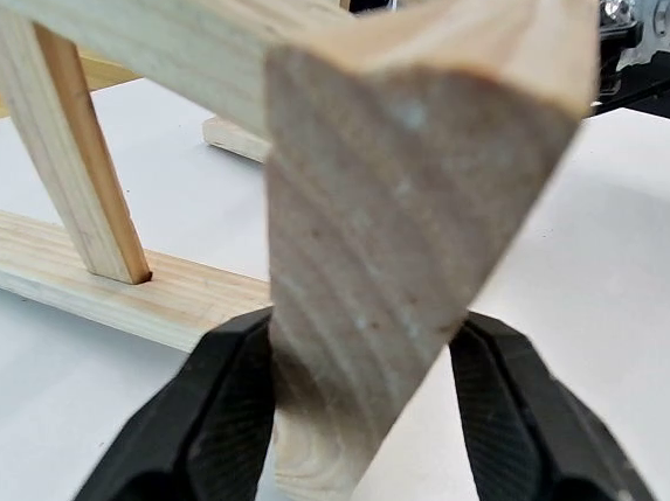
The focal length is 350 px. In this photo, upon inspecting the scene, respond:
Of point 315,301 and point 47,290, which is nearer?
point 315,301

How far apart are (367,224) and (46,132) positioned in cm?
12.8

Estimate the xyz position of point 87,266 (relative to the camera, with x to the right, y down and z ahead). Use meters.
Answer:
(-0.112, 0.008, 0.170)

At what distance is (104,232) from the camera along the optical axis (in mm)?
149

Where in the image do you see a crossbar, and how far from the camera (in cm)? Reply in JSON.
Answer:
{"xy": [77, 174], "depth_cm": 13.6}

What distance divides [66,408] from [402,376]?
0.501ft

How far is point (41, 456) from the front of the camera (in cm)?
13.2

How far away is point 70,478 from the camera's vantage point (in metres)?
0.127

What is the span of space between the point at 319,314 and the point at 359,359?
1.2 centimetres

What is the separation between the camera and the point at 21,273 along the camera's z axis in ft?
0.567

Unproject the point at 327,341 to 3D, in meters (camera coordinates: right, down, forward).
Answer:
(-0.001, 0.018, 0.069)

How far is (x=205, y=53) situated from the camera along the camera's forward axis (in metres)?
0.075

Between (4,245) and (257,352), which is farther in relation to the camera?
(4,245)

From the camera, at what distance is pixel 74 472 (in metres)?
0.128

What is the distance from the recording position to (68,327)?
178 mm

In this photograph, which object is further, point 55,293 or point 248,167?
point 248,167

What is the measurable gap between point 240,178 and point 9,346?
180 mm

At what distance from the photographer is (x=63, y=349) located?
0.553 ft
